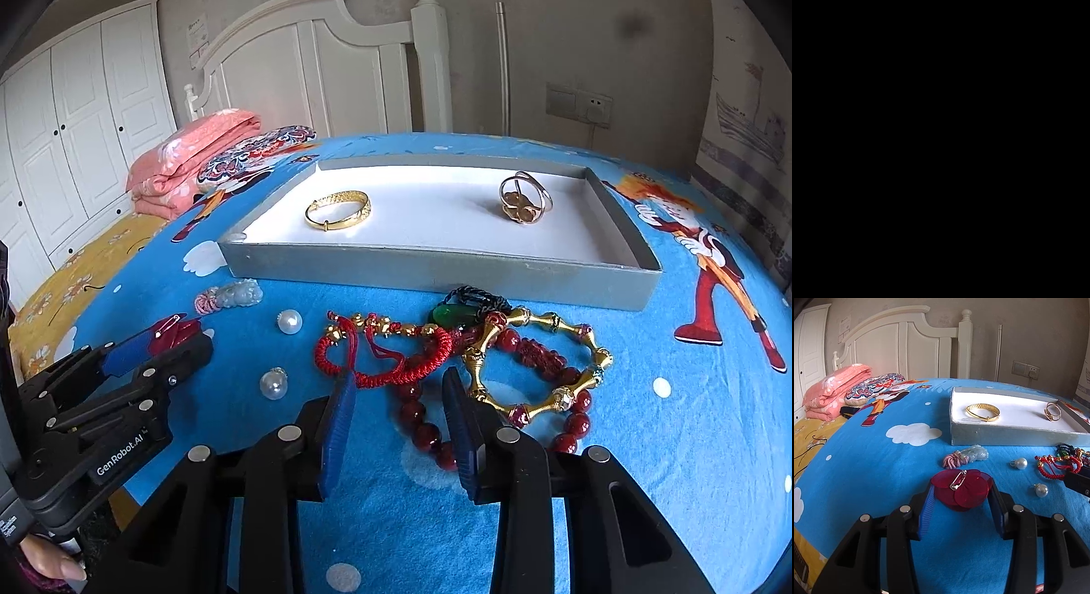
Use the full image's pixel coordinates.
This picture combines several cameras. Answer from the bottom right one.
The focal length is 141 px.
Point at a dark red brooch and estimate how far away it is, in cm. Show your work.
Position in the image: (962, 490)
Edges: (934, 489), (989, 490)
Size in the image = √((989 − 934)² + (490 − 489)²) = 55 px
Actual size ≈ 4.3 cm
Depth = focal length × actual size / size in the image = 141 × 4.3 / 55 = 11.0 cm
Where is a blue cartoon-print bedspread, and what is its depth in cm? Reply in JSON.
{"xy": [871, 457], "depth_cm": 15.6}
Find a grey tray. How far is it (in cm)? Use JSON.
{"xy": [1008, 435], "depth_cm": 17.4}
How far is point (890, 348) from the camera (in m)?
0.744
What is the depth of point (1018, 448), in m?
0.184
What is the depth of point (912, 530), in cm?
6.4
